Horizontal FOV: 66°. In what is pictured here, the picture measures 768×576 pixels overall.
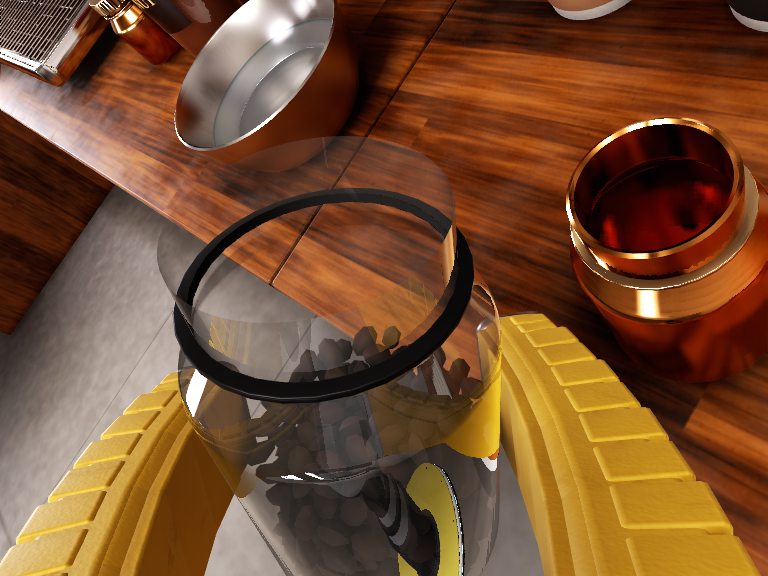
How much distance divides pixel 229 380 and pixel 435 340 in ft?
0.12

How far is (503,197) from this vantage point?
33.7 centimetres

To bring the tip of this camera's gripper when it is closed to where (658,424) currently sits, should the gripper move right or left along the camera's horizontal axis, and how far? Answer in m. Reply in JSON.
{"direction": "right", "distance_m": 0.051}

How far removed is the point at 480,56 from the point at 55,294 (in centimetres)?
258.5

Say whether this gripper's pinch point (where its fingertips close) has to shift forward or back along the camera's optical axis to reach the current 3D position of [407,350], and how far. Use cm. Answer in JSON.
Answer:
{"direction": "back", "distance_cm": 6.7}

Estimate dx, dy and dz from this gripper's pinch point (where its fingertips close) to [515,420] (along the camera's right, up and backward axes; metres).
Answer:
(0.033, 0.002, 0.045)

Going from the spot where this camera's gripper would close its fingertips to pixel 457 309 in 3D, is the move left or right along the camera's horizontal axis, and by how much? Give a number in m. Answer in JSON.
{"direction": "right", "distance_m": 0.019}

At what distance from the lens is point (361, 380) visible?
0.10m

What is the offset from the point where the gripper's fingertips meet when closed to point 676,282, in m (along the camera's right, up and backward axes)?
(0.094, 0.030, -0.012)

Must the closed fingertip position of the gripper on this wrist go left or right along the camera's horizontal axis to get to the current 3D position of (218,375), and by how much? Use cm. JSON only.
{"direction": "left", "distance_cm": 2.2}

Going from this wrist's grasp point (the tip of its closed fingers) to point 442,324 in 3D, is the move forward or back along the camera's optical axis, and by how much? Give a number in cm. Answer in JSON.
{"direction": "back", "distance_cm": 6.4}

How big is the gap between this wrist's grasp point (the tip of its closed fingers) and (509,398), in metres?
0.05

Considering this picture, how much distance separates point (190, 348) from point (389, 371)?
0.04m

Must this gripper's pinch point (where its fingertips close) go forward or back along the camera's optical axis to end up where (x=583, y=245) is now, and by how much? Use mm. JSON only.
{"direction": "forward", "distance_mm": 30}

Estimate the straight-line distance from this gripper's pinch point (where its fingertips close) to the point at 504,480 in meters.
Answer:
1.10

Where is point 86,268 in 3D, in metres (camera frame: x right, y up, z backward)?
(-1.244, 0.082, -2.467)

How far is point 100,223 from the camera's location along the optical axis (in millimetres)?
2569

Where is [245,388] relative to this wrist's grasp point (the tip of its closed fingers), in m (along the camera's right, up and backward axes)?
(-0.017, 0.012, 0.068)

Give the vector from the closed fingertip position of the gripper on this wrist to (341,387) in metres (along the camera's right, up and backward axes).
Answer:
(-0.001, 0.013, 0.070)

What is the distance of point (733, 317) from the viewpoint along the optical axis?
0.628 feet
